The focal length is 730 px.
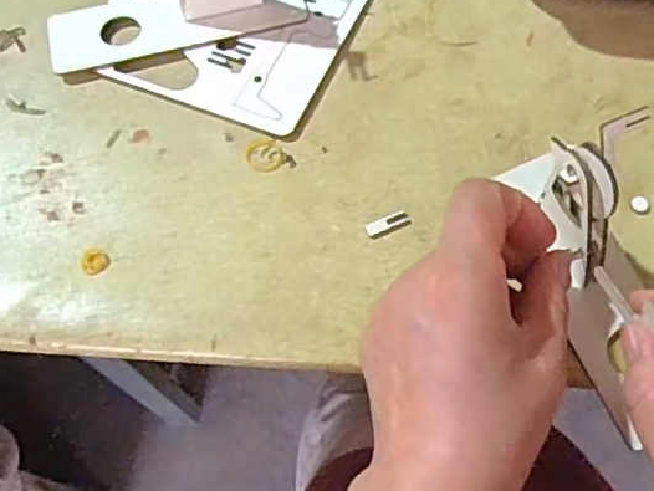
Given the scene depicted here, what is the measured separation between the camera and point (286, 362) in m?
0.345

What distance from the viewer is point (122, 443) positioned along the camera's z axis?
1.066 meters

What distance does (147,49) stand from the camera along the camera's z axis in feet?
1.427

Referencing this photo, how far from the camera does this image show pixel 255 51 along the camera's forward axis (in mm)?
427

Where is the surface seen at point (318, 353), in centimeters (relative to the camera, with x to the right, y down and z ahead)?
(-0.4, 5.1, 34.4)

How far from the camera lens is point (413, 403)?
0.874 feet

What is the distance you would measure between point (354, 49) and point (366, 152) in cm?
7.1

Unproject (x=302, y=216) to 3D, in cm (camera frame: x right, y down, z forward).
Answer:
(-1.2, -1.5, 37.9)

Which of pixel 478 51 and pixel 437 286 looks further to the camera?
pixel 478 51

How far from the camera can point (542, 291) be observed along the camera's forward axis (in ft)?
0.976

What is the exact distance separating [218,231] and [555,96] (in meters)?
0.203

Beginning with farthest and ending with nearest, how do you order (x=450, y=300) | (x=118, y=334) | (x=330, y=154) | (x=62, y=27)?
(x=62, y=27) > (x=330, y=154) > (x=118, y=334) > (x=450, y=300)

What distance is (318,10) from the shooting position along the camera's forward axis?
1.436 feet

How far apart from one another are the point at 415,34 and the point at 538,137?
0.098 m

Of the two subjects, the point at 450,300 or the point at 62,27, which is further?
the point at 62,27

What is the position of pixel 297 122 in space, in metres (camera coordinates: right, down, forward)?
(-0.016, -0.067, 0.403)

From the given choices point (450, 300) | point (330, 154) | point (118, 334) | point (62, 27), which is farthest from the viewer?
point (62, 27)

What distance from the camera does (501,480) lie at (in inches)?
9.90

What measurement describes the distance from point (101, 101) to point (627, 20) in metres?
0.310

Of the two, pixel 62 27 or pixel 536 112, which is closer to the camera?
pixel 536 112

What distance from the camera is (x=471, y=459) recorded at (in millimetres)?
250

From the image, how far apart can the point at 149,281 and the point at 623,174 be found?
252mm

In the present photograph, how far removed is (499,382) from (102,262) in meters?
0.213
